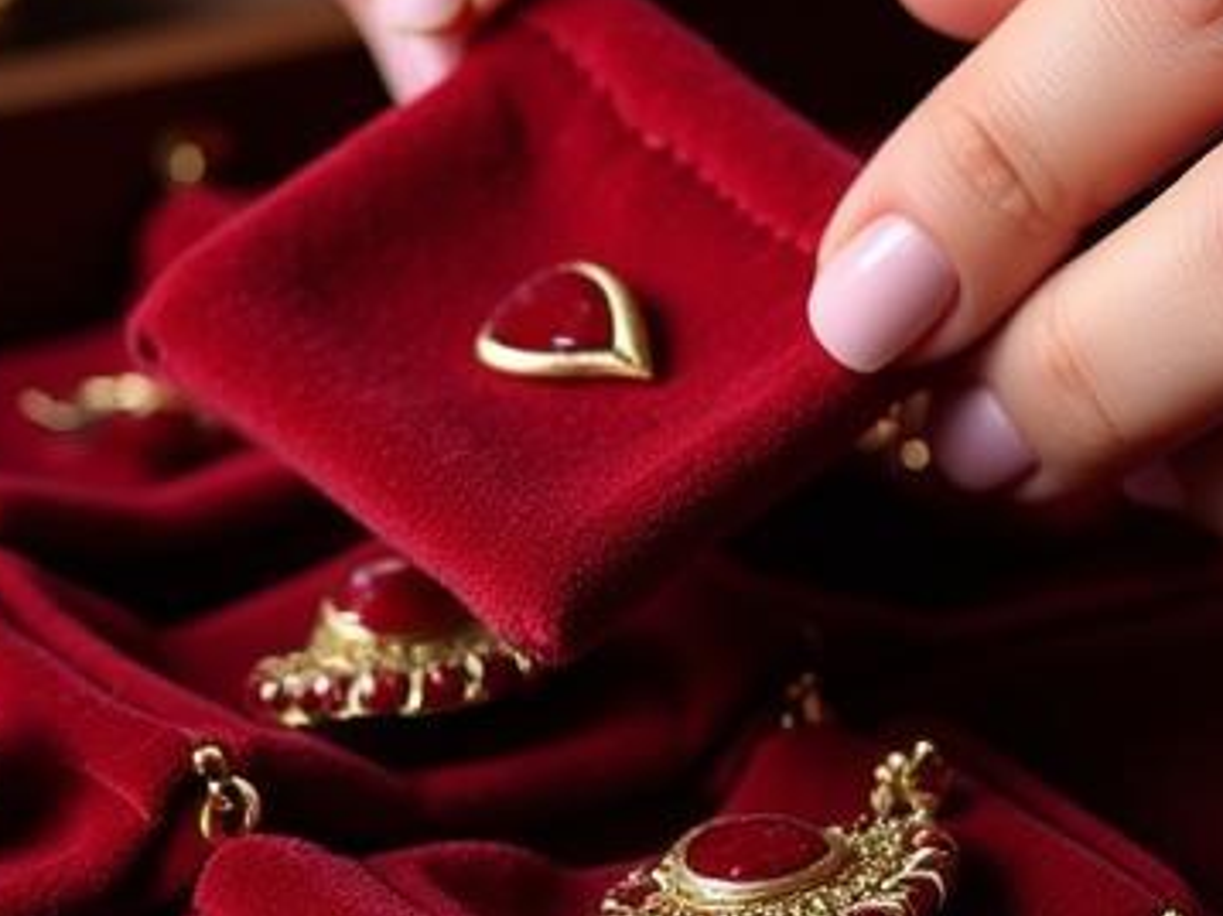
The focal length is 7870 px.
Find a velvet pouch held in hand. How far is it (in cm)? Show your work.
Pixel: (497, 261)
Edge pixels: (223, 415), (828, 213)
Size in pixels = √((828 − 223)² + (415 − 213)²) = 638 px
Real size ≈ 4.7 cm
Depth = focal length × real size ÷ size in pixels = 7870 × 4.7 ÷ 638 = 58.0 cm
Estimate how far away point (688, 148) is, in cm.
59.0
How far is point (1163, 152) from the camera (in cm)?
55.4
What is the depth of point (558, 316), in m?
0.582
